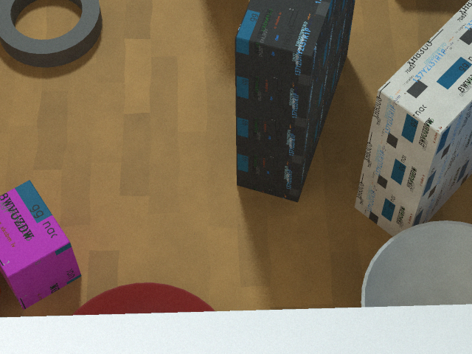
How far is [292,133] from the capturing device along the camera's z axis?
2.937 ft

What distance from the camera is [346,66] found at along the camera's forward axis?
1.08 m

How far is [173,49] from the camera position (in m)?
1.09

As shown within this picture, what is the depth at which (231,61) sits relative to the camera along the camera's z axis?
1083 millimetres

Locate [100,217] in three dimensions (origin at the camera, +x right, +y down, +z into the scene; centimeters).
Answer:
(-13.1, 3.9, 99.3)

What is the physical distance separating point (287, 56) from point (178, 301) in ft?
0.86

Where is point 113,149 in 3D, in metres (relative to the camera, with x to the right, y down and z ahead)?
(-0.123, -0.028, 1.031)

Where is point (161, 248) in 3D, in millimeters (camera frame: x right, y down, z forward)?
(-70, 68, 976)

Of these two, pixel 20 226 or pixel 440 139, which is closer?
pixel 440 139

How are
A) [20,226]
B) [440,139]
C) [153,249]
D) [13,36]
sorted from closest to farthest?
[440,139] < [20,226] < [153,249] < [13,36]

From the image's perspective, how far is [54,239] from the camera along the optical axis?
2.951 ft

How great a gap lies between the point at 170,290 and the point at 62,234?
0.11 m

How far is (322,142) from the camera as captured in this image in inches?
40.67

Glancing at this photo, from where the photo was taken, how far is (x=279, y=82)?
2.736ft

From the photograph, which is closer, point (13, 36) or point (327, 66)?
point (327, 66)

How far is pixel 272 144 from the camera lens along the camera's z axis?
921mm

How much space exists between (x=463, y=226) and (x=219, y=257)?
8.97 inches

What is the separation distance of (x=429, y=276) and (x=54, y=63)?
0.44 metres

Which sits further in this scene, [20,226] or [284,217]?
[284,217]

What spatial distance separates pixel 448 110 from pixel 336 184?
21.9 centimetres

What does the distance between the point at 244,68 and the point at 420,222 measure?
247 mm

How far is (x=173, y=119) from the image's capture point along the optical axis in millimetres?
1048

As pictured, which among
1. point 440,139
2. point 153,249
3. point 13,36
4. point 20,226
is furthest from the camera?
point 13,36
